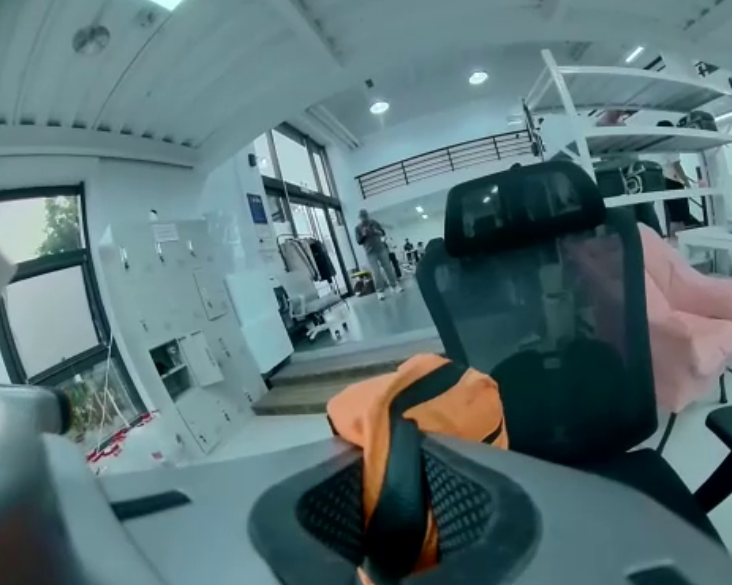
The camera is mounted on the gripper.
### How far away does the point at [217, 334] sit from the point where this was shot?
The point at [217, 334] lies at roughly 76.7 inches from the camera.

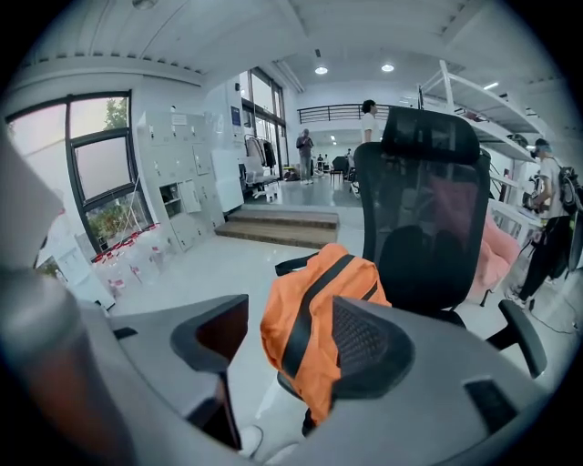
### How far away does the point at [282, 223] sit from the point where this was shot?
The point at [282, 223] lies at roughly 76.0 inches from the camera.

